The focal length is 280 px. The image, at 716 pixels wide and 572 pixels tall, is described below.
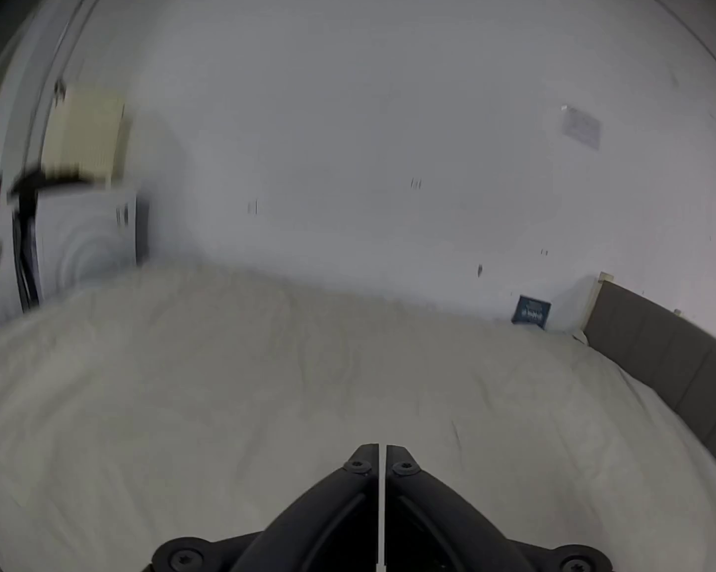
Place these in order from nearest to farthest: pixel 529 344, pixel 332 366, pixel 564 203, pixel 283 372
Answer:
1. pixel 283 372
2. pixel 332 366
3. pixel 529 344
4. pixel 564 203

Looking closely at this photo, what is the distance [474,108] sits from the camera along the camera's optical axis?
0.929 m

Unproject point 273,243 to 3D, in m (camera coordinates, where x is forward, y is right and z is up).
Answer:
(1.155, -0.355, 0.181)

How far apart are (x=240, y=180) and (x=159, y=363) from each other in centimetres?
89.8

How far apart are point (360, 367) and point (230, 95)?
49.19 inches

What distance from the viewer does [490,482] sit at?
1.016 feet

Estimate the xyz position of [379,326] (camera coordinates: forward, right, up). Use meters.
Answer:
(0.780, 0.058, -0.112)

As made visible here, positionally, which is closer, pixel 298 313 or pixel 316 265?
pixel 298 313

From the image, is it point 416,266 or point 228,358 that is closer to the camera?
point 228,358

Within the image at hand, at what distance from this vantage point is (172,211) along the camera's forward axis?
1.166 meters

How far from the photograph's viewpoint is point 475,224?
3.444ft

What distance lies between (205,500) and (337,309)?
25.68 inches

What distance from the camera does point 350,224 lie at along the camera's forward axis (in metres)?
1.105

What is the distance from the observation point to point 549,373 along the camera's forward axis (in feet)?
2.102

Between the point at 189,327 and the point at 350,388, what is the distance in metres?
0.399

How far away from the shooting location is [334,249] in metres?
1.135

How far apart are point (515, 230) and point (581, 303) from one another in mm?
519

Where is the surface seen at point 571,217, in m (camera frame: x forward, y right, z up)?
(0.982, 0.914, 0.336)

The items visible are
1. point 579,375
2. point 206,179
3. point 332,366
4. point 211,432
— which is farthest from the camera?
point 206,179

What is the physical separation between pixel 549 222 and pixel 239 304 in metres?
1.210

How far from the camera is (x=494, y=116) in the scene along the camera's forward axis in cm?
92.6

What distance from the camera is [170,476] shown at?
0.241 m

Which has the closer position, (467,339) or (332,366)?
(332,366)
